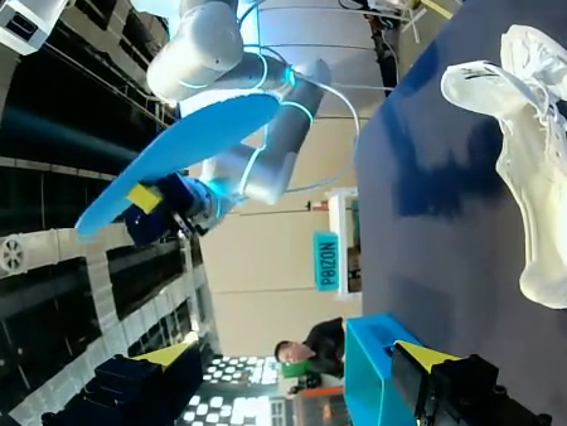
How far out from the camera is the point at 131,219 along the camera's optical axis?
1.141 ft

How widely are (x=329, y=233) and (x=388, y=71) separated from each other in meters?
1.67

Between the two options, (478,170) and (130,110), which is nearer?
(478,170)

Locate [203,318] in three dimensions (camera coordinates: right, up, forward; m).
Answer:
(-2.310, -2.923, 6.897)

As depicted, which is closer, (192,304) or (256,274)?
(256,274)

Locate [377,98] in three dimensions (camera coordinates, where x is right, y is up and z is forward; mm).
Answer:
(839, 1073, 2192)

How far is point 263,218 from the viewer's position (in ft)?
7.87

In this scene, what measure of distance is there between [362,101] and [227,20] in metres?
2.10

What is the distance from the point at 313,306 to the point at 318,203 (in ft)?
3.64

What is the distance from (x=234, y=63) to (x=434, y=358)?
48.1cm

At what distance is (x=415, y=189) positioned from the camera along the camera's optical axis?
0.57m

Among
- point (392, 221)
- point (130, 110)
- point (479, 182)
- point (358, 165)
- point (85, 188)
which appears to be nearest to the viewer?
point (479, 182)

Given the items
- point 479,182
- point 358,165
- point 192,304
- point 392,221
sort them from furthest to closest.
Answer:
point 192,304 → point 358,165 → point 392,221 → point 479,182

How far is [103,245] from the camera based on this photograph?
413.4cm

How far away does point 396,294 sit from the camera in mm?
682

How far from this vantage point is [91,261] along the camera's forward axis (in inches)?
149.11

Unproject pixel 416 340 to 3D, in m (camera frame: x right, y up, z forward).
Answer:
(0.317, -0.298, 0.524)

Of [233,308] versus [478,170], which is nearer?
[478,170]

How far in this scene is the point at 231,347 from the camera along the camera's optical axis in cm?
259.0

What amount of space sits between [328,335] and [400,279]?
4.866ft

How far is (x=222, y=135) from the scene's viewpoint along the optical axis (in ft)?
0.84

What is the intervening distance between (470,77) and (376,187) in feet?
2.36

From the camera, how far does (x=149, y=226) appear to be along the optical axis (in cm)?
34.8
